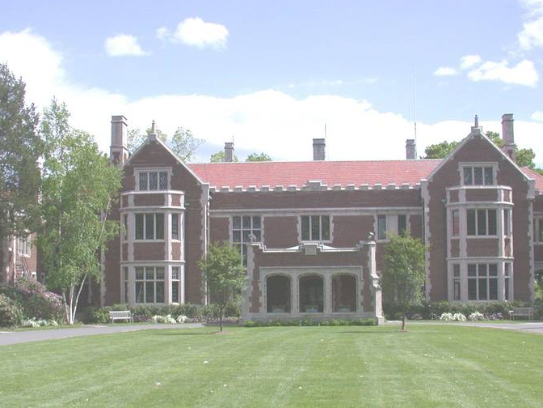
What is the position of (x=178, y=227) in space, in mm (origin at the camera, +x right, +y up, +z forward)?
(-5232, -1351, 45302)

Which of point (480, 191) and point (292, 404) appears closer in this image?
point (292, 404)

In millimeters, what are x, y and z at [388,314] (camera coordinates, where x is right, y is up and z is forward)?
(6382, -6029, 43563)

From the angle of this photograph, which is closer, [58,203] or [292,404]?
[292,404]

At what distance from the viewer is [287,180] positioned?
49424 millimetres

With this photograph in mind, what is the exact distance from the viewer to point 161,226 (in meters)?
44.8

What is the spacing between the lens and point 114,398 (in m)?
12.5

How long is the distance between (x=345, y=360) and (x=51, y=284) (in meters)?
27.9

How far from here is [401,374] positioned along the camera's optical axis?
1511cm

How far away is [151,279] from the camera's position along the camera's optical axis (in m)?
44.6

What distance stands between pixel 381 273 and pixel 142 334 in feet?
34.4

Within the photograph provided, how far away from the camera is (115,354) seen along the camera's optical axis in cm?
1973

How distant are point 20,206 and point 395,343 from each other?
24273mm

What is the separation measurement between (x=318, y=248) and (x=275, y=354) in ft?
63.8

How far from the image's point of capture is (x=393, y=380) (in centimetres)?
1432

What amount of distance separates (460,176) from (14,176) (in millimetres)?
23880

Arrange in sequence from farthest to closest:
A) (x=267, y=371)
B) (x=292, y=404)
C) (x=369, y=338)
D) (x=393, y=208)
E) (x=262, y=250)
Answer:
(x=393, y=208) > (x=262, y=250) > (x=369, y=338) > (x=267, y=371) > (x=292, y=404)

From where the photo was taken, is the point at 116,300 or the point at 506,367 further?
the point at 116,300

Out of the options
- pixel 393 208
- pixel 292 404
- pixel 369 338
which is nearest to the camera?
pixel 292 404

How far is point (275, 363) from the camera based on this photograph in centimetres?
1734

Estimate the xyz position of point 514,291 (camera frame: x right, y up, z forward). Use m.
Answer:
(13.46, -4.82, 44.12)

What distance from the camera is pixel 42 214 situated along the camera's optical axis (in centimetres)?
4202

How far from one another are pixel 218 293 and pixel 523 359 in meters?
18.2
